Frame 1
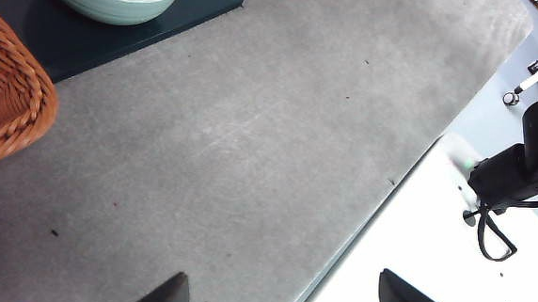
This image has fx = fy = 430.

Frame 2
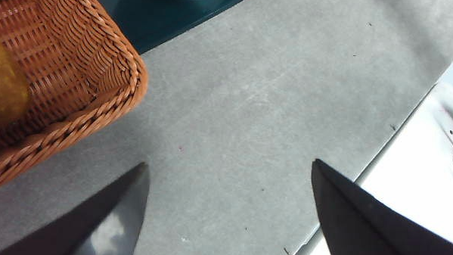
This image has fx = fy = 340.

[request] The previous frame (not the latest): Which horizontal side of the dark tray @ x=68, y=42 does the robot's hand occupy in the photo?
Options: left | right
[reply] right
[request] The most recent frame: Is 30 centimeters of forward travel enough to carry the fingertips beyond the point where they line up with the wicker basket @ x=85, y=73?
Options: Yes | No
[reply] Yes
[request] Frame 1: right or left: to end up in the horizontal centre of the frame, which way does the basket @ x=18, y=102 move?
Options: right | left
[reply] right
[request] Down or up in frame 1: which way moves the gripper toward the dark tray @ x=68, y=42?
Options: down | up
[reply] up
